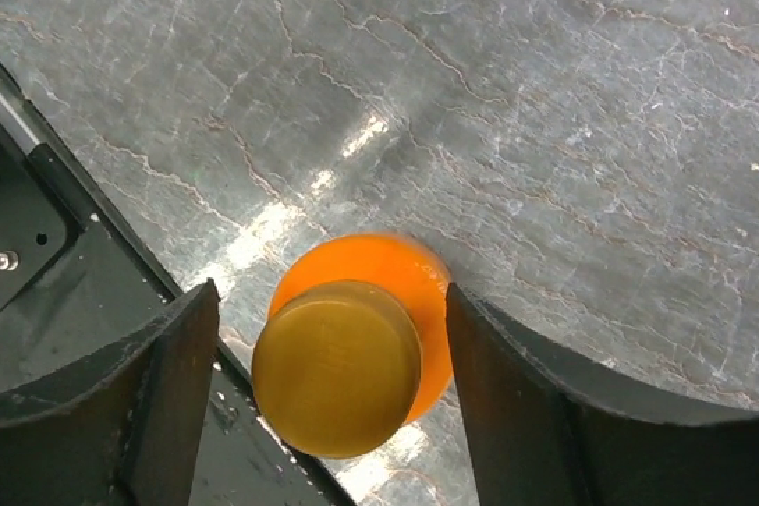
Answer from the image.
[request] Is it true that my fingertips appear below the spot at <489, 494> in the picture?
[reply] no
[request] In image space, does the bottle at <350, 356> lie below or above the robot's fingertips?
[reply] below
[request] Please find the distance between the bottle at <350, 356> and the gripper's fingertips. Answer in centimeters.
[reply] 2.9 centimeters
